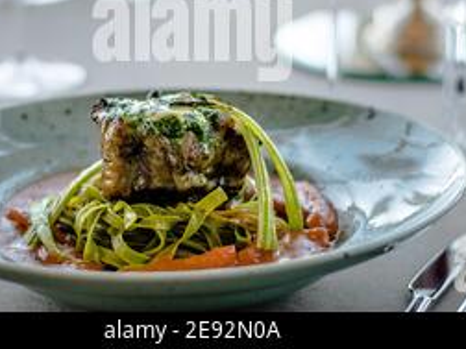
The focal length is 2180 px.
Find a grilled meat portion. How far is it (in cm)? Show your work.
Position in the image: (169, 148)
Edges: (100, 141), (248, 157)
Apparent size = sqrt((248 - 100)**2 + (157 - 141)**2) = 149 px
Physical size ~ 7.2 cm
Distance from the camera = focal length * physical size / apparent size = 2180 * 7.2 / 149 = 105.3 cm
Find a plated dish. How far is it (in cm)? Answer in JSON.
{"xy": [161, 204], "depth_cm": 106.9}
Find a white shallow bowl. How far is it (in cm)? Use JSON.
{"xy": [61, 137], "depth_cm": 120.0}
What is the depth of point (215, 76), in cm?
146.8
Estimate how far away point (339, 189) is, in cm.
112.7
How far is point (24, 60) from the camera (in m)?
1.504
